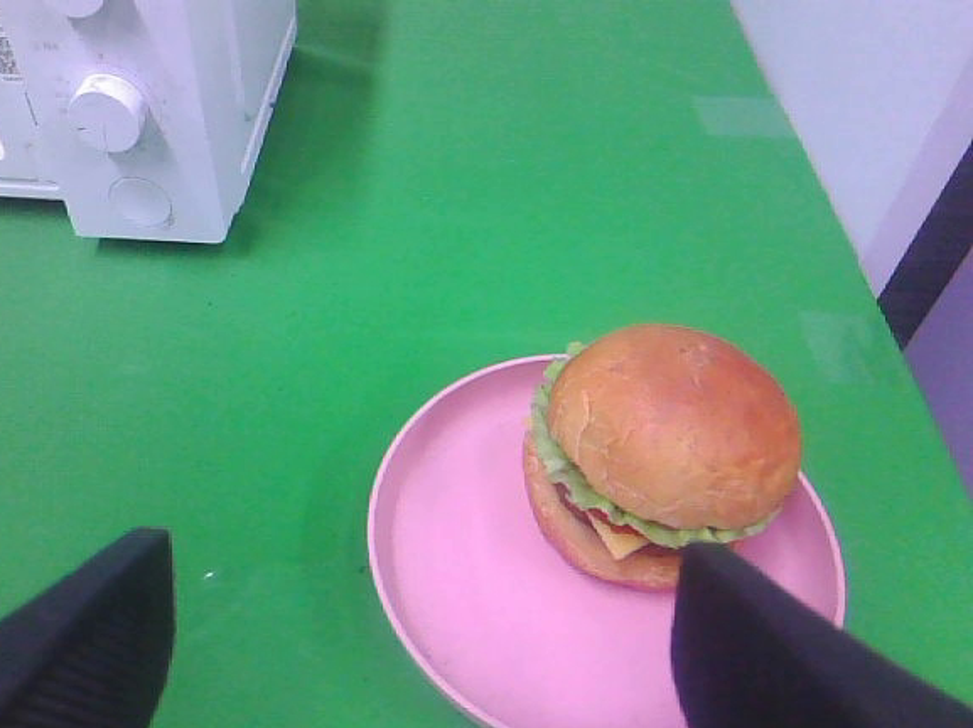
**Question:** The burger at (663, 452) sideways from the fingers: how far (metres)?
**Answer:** right 0.093

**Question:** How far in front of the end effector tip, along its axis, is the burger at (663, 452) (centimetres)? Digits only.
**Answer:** 19.2

